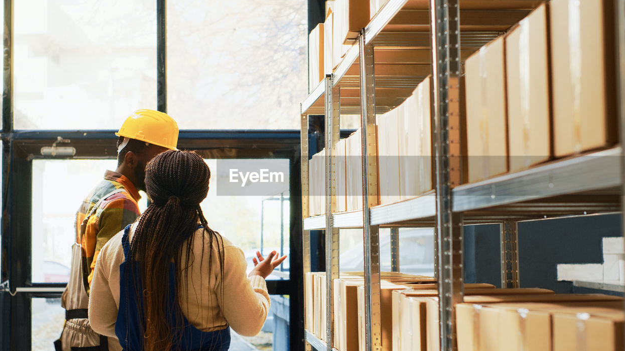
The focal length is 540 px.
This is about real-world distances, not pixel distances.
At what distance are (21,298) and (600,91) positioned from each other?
136 inches

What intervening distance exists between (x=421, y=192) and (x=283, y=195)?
2.12 m

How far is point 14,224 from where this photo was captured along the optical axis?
3307 millimetres

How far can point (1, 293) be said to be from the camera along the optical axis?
3262 millimetres

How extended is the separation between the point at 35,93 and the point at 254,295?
8.01 feet

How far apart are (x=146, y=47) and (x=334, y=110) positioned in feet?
5.46

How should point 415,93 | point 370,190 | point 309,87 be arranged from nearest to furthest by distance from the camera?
point 415,93
point 370,190
point 309,87

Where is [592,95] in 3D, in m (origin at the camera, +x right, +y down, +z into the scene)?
(0.42, -0.12, 0.81)

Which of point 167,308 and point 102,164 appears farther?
point 102,164

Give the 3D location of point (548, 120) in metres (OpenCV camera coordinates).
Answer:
(0.40, -0.09, 0.91)

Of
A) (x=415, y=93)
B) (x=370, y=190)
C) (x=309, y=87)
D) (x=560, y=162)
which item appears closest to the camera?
(x=560, y=162)

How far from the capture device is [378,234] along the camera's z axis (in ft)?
6.18

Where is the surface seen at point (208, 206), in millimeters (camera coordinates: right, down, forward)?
(-674, 201, 3487)

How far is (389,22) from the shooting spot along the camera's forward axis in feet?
5.33

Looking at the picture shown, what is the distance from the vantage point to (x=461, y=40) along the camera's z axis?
198 cm

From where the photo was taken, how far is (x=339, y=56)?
228 centimetres

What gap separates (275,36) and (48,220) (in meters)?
1.86

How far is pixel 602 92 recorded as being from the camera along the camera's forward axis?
78cm

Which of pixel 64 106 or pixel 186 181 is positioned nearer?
pixel 186 181

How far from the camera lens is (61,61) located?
3.43 m

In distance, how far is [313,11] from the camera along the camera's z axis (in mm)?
3545

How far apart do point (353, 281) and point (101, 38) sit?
2.38m

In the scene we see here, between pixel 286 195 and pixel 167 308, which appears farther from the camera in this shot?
pixel 286 195
